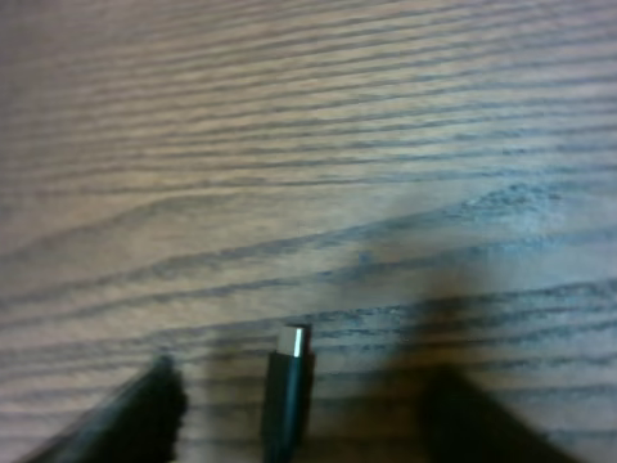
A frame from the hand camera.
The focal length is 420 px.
dist the spot at (483, 184) to the spot at (181, 290) in meters?

0.088 meters

quick check: the spot at (483, 184) or the spot at (246, 75) closer to cam?

The spot at (483, 184)

Is the spot at (26, 162) in front of the spot at (514, 50), as seen from the camera?

No

The spot at (298, 315) is less than 0.08 meters from camera, true?

No

Please identify which of the spot at (181, 290) and the spot at (1, 287) is nearest the camera.

The spot at (181, 290)

What's the as-the-crow-flies distance from the spot at (298, 315) to the spot at (514, 50) in meters?

0.089 meters

